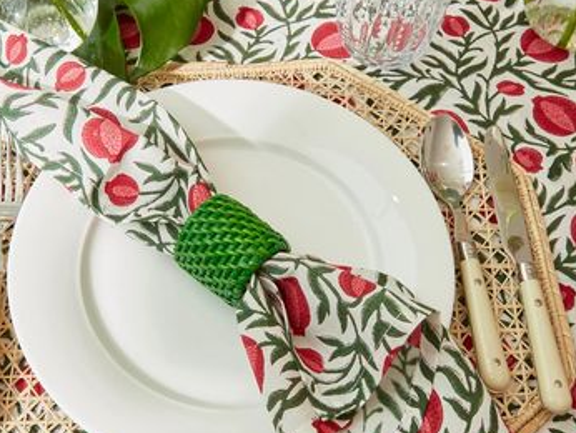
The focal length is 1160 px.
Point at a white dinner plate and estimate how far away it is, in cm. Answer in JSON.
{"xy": [168, 320], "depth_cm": 72.9}
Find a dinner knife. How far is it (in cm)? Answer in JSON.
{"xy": [528, 277], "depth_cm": 75.7}
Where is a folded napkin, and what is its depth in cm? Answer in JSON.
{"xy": [292, 327], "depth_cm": 69.8}
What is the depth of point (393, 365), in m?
0.689
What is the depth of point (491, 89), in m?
0.889
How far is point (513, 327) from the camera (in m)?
0.751
